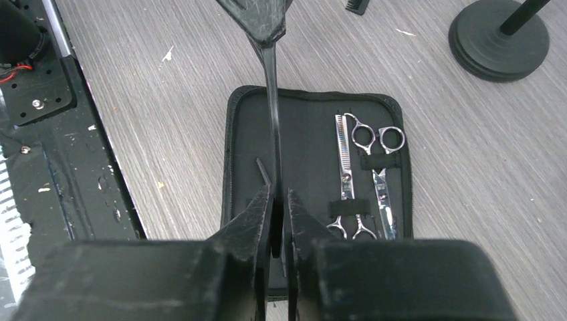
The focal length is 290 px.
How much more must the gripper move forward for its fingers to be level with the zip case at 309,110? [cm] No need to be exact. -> 17 centimeters
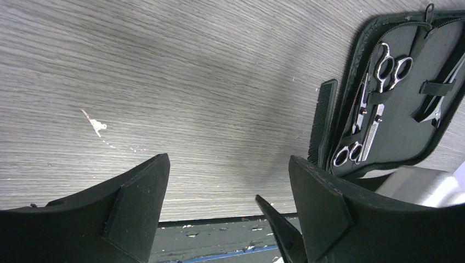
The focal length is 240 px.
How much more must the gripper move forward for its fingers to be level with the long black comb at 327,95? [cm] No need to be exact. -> 11 centimeters
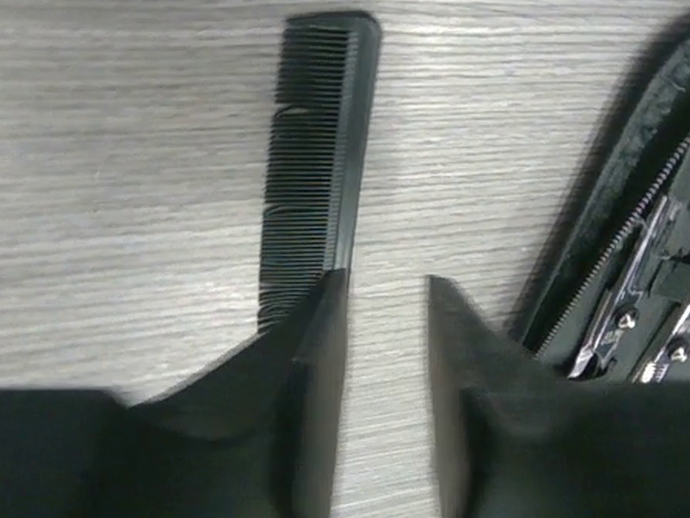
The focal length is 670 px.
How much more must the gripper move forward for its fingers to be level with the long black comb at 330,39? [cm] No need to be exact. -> 4 centimeters
